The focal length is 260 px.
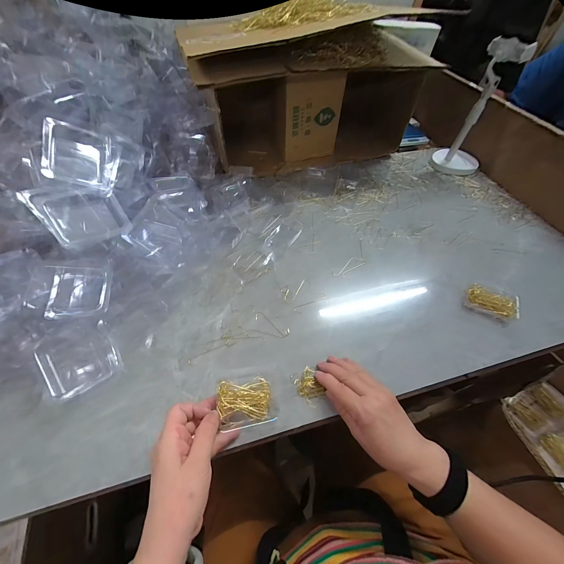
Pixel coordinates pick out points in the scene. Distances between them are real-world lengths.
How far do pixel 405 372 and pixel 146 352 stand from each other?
0.387 meters

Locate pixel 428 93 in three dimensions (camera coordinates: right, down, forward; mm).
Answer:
(495, -636, 868)

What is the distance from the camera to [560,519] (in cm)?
35.8

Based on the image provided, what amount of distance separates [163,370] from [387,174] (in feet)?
2.363

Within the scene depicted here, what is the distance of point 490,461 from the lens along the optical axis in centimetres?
45.2

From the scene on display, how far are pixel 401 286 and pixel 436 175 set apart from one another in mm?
463

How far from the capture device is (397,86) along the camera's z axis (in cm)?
67.1

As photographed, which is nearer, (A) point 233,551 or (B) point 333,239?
(A) point 233,551

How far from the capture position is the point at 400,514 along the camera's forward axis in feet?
1.298

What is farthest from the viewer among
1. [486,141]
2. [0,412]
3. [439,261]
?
[486,141]

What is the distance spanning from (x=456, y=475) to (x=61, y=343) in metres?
0.525

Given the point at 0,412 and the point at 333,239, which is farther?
the point at 333,239

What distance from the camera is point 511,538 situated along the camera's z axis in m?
0.255

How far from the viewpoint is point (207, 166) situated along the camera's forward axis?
58.3 cm

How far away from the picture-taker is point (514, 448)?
406mm

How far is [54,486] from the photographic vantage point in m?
0.294

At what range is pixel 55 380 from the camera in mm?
343

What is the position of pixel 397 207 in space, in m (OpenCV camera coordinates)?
(0.279, -0.180, 0.623)

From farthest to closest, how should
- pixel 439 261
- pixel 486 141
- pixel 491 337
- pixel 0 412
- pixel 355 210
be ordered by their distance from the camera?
pixel 486 141
pixel 355 210
pixel 439 261
pixel 491 337
pixel 0 412

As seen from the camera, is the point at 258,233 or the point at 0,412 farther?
the point at 258,233

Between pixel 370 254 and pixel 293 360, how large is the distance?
0.272m

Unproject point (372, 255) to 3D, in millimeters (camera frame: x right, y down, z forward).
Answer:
(181, -53, 517)

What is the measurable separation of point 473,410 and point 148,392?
57.5 cm
